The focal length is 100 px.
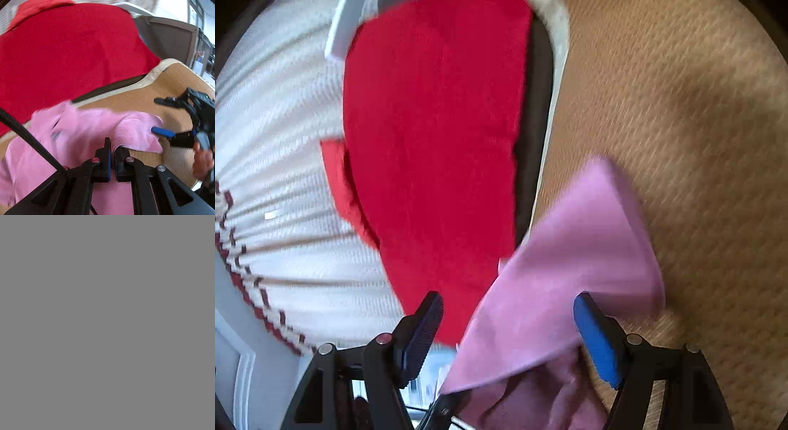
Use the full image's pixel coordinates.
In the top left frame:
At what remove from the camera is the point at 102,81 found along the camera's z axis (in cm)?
49.5

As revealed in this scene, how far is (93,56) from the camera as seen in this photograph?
0.461 meters

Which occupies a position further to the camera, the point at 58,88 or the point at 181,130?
the point at 58,88

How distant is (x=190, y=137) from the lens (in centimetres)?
14.9

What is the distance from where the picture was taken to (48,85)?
15.78 inches

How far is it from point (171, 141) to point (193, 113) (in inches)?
3.47

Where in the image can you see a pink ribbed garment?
(77,132)

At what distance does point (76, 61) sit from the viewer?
43.7 cm

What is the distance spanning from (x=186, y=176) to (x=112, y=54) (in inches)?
23.66

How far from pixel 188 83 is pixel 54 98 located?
2.205ft

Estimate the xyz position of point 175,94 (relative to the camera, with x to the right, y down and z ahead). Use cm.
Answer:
(35.3, -7.5, 43.5)

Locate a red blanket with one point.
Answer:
(61, 54)

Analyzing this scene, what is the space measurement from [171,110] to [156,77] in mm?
269

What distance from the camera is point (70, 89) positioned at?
442mm

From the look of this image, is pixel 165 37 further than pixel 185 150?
Yes

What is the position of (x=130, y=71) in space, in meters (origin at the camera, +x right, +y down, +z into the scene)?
(0.131, -0.208, 0.545)

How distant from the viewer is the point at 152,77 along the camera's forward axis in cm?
54.6

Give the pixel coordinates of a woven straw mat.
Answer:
(144,102)

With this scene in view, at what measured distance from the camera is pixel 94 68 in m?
0.469

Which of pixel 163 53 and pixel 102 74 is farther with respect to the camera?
pixel 163 53
